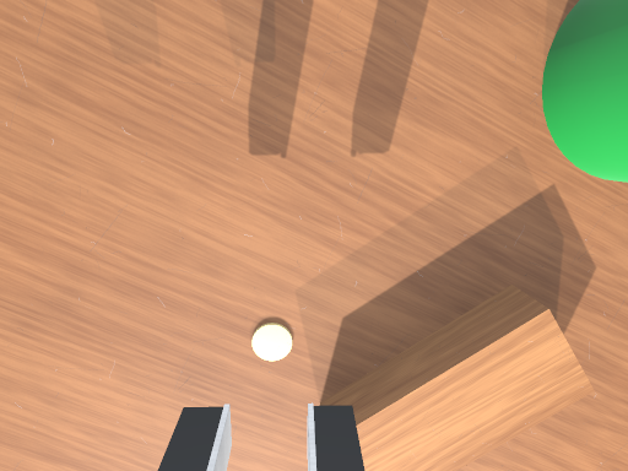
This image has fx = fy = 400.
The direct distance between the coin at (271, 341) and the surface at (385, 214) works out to 8 cm.
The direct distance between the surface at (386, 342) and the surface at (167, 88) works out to 16 cm.
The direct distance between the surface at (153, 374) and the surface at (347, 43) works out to 18 cm.
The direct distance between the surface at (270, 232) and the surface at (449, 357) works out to 10 cm.
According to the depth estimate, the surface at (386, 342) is 20 cm from the camera.
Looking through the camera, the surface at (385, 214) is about 19 cm away.
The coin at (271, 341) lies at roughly 20 cm from the camera.
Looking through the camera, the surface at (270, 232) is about 19 cm away.
